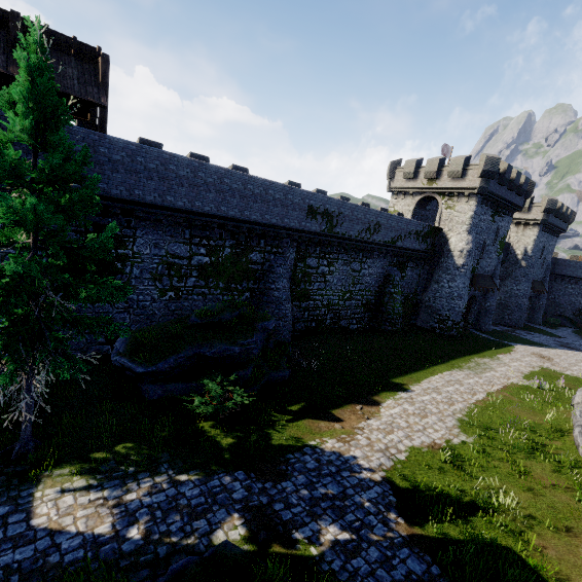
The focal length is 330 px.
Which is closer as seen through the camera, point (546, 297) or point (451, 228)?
point (451, 228)

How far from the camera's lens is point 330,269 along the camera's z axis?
25.9 m

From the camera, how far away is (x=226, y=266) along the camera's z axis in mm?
20203

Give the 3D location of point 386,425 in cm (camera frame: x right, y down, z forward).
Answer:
(410, 580, 1401)

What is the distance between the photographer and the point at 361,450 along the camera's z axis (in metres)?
11.9

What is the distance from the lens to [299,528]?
27.0 feet

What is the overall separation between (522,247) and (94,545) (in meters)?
54.1

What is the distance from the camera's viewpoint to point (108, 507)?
7.98 meters

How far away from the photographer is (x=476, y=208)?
104 ft

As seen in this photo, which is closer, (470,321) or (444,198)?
(444,198)

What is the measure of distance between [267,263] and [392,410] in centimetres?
1184

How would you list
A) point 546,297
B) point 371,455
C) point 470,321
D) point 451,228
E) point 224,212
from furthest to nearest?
point 546,297, point 470,321, point 451,228, point 224,212, point 371,455

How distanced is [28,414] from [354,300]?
77.7 feet

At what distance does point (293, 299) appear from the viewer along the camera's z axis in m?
24.3

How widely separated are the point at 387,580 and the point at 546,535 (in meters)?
5.46

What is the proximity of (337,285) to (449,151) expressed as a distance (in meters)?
28.4

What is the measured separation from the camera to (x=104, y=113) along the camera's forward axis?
15.0 m

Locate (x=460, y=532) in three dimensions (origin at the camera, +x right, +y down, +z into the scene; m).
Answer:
(4.68, 6.68, 8.89)

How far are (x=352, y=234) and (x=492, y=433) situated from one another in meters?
16.3

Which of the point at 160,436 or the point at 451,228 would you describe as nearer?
the point at 160,436

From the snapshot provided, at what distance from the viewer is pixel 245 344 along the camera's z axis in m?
15.3

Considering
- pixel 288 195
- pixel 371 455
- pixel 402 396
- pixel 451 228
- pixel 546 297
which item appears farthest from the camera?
pixel 546 297

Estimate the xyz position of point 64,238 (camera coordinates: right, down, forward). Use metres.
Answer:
(-5.79, -1.34, 8.42)
